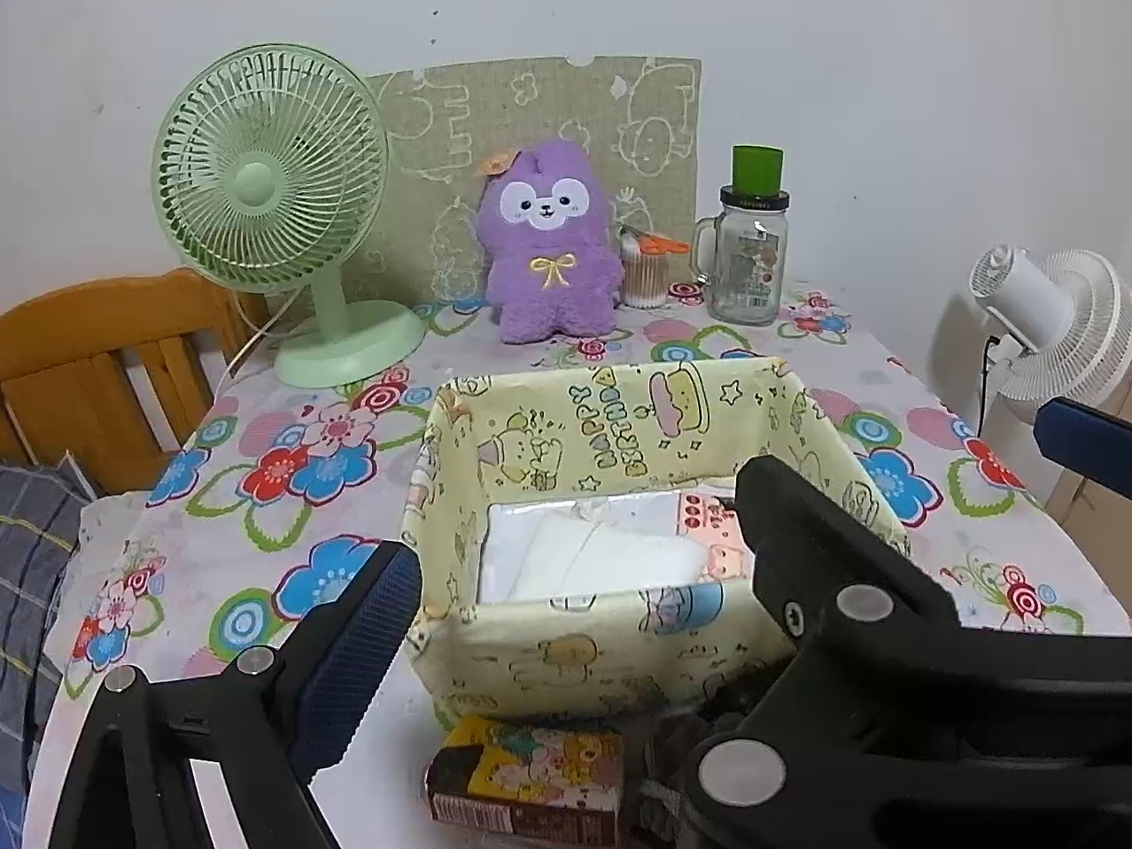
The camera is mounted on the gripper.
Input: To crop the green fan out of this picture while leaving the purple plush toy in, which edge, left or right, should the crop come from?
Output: Left
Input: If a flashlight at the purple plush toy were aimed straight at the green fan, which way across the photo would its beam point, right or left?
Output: Left
